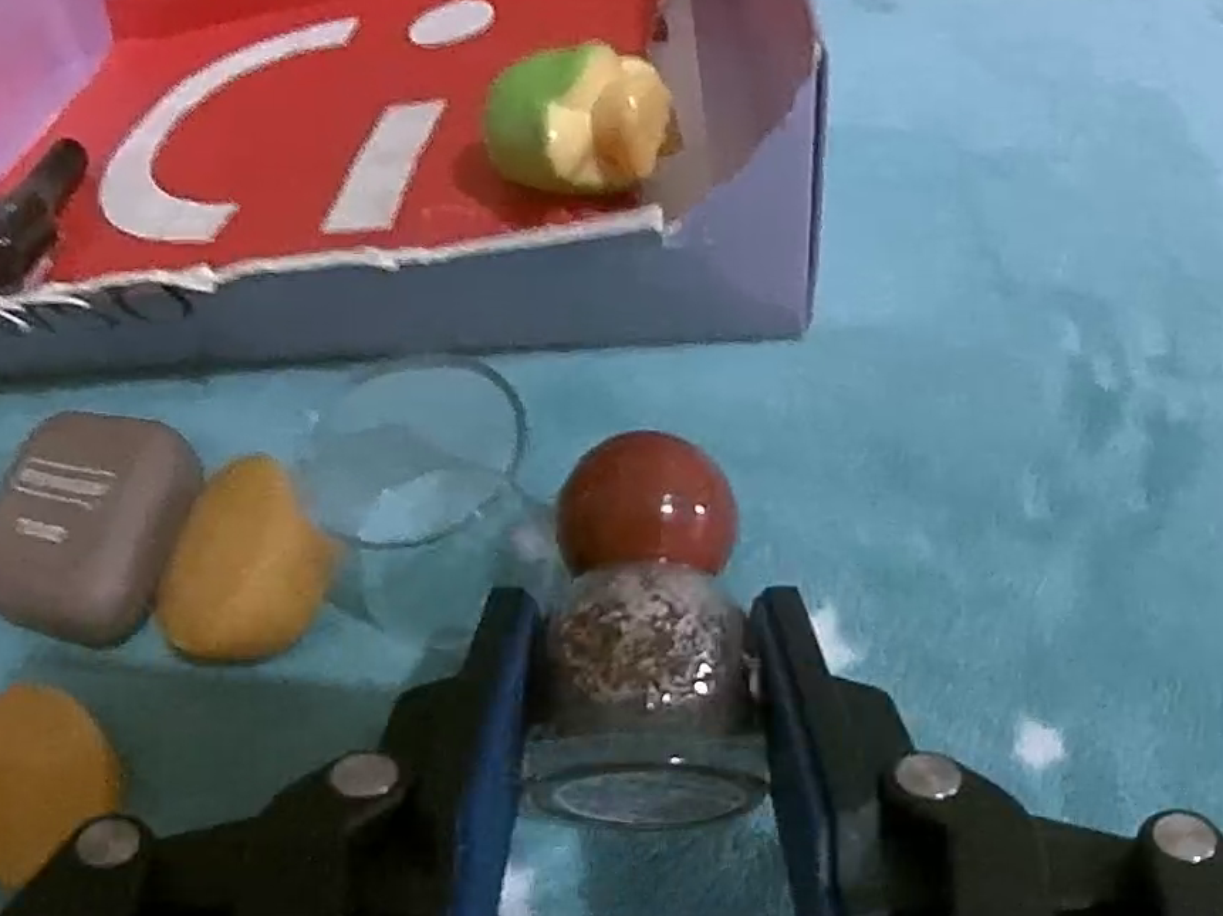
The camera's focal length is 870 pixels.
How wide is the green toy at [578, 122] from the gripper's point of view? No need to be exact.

2 inches.

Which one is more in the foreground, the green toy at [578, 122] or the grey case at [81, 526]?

The grey case.

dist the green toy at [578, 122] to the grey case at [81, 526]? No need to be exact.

5 inches.

